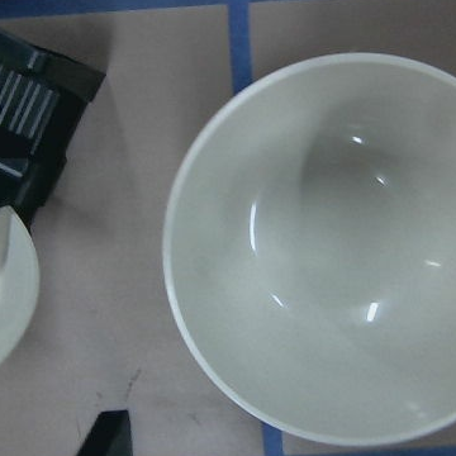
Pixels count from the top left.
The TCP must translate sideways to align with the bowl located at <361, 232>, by 0.037 m right.
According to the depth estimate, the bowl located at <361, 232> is 0.296 m from the camera.
